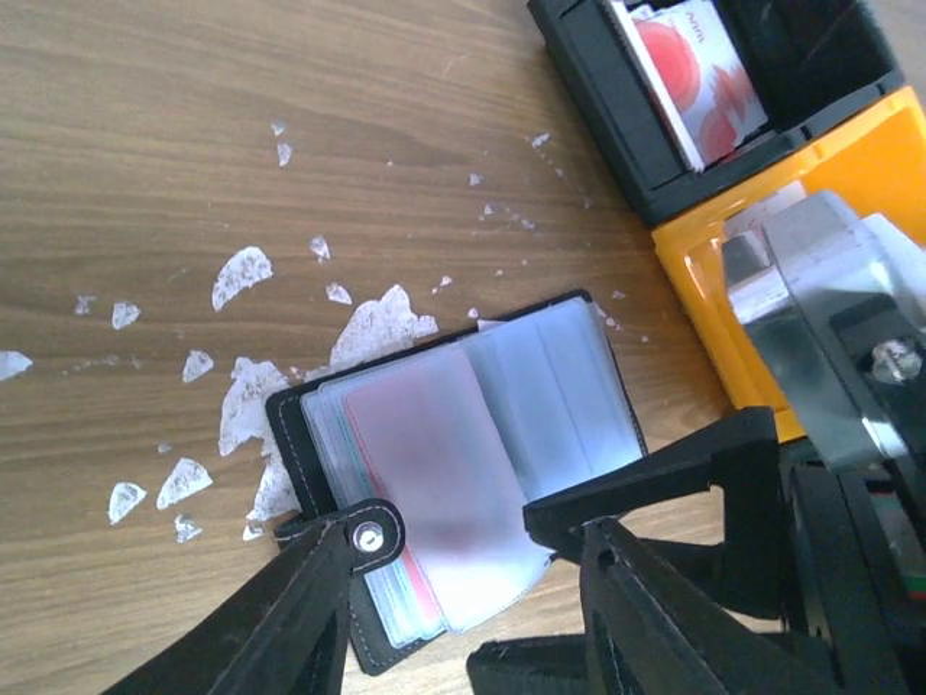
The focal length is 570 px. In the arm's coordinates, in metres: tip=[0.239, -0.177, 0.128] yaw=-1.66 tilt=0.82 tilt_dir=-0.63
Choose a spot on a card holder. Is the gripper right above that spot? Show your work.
Card holder: pixel (378, 655)
Where the gripper would land: (300, 524)
Error right in the picture ≈ 0.027 m
Error up in the picture ≈ -0.045 m
Picture right, in the arm's axes = (cos(yaw), sin(yaw)) = (cos(-1.66), sin(-1.66)) = (-0.089, -0.996)
Picture up, in the arm's axes = (-sin(yaw), cos(yaw)) = (0.996, -0.089)
Move = error right * picture right + error up * picture up = 0.027 * (-0.089, -0.996) + (-0.045) * (0.996, -0.089) = (-0.047, -0.023) m
New position = tip + move = (0.239, -0.177) + (-0.047, -0.023) = (0.192, -0.200) m
Length of the move = sqrt((-0.047)^2 + (-0.023)^2) = 0.052 m
Lined up (within 0.02 m)? 0.052 >= 0.02, so no
